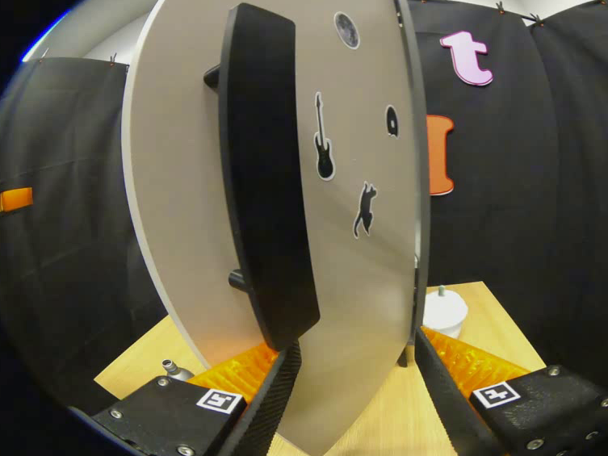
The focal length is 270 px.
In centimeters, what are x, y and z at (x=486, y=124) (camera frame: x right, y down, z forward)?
(60.0, -39.9, 64.4)

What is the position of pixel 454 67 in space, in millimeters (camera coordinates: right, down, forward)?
(484, -630, 609)

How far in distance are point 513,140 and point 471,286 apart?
618 millimetres

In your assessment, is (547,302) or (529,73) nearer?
(529,73)

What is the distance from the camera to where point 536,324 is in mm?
754

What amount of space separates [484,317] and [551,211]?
54.2 centimetres

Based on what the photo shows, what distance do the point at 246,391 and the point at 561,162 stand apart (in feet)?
3.727

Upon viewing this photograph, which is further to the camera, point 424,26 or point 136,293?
point 136,293

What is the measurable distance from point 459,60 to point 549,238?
2.762 feet

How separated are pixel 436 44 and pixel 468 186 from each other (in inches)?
23.37

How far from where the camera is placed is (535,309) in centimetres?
74.6

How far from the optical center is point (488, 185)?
2.295ft

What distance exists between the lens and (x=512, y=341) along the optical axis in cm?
45.1

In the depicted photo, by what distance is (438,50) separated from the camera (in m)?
0.592

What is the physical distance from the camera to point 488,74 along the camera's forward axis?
577mm

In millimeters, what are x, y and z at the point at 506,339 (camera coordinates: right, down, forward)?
(515, 354, 469)

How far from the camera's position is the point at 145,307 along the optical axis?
814 mm

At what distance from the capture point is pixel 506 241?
72.8 cm

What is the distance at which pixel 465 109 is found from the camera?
0.654m

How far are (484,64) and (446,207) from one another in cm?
62.9
